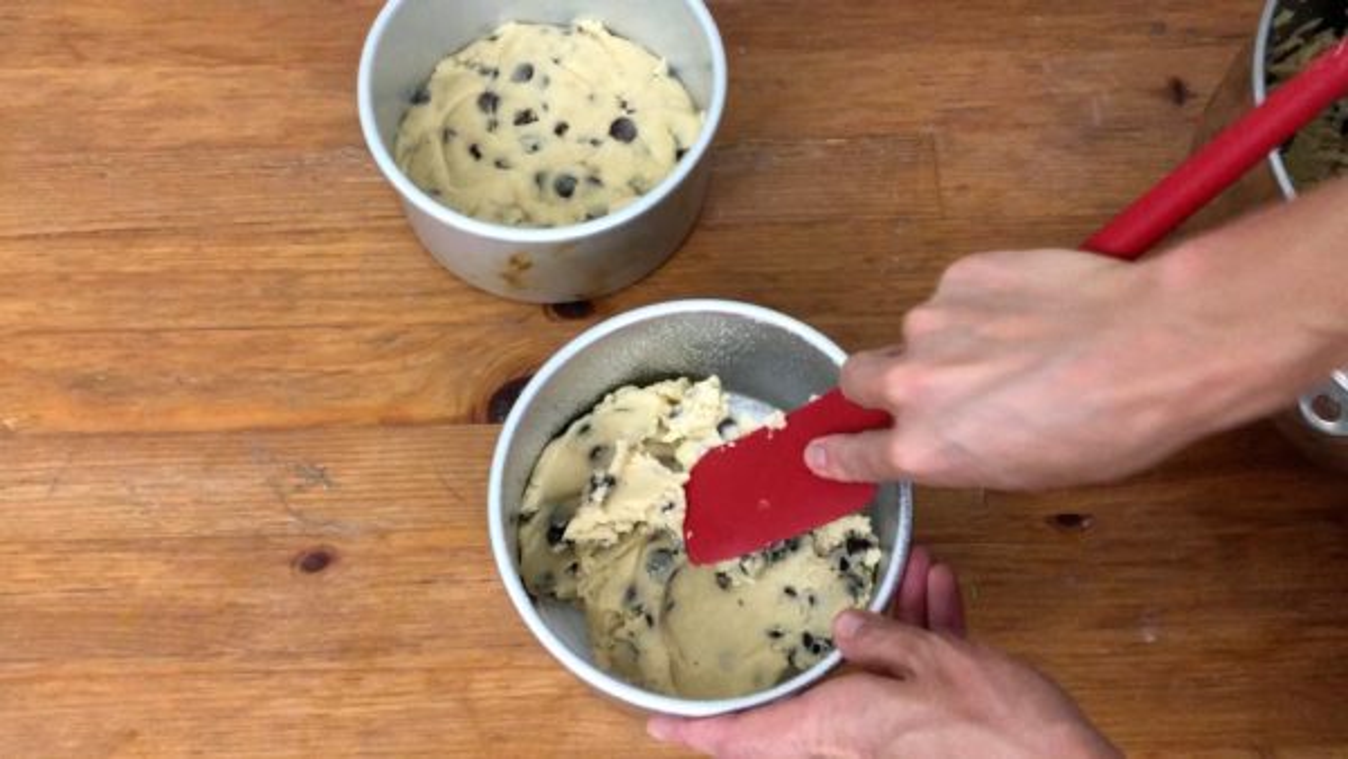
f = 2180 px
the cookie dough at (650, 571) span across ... 5.0 inches
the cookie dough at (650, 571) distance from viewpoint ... 31.7 inches
